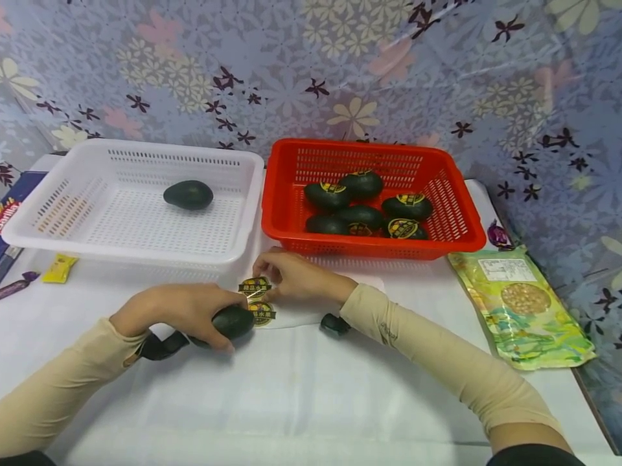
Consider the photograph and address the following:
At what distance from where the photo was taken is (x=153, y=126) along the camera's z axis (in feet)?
2.021

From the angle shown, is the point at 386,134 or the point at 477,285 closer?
the point at 477,285

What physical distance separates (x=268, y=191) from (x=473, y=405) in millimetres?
412

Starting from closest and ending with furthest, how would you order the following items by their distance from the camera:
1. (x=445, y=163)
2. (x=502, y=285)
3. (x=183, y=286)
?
(x=183, y=286), (x=502, y=285), (x=445, y=163)

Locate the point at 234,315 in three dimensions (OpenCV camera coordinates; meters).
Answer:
(-0.103, 0.122, 0.414)

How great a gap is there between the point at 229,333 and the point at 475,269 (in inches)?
16.43

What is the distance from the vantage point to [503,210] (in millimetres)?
692

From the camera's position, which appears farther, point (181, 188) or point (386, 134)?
point (386, 134)

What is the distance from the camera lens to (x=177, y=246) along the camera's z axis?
1.799 feet

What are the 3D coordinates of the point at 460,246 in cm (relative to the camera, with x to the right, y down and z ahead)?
(22.9, 2.4, 49.6)

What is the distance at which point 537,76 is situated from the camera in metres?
0.520

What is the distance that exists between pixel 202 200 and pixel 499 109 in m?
0.580

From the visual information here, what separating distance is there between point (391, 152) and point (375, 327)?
1.321 feet

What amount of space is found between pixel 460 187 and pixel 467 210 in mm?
58

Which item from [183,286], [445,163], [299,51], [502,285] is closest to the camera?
[183,286]

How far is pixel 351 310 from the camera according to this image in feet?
1.335

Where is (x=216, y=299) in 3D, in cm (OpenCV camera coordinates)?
(-11.9, 9.3, 38.8)

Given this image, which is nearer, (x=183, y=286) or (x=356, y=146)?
(x=183, y=286)

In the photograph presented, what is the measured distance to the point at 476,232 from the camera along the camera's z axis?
50.1cm

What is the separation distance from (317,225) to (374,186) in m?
0.163

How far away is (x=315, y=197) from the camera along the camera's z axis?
600 millimetres

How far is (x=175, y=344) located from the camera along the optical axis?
376 mm

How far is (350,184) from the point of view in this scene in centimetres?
62.7
